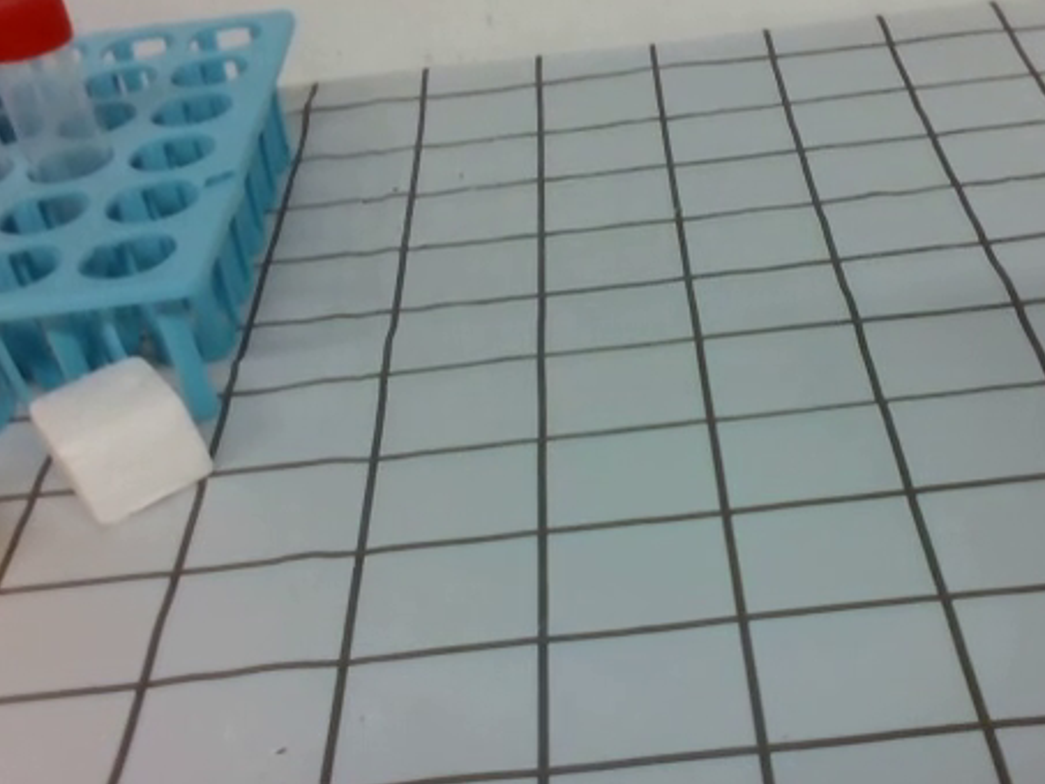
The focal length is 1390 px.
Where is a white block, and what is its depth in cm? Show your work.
Position in the image: (114, 427)
Edge pixels: (90, 375), (153, 500)
Span in pixels = sqrt((153 - 90)^2 + (500 - 375)^2) = 140 px
Physical span: about 3.8 cm
Distance from the camera = focal length * physical span / span in pixels = 1390 * 3.8 / 140 = 37.7 cm
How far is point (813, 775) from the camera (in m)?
0.304
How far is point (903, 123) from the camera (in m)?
0.529
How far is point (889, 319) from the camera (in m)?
0.433
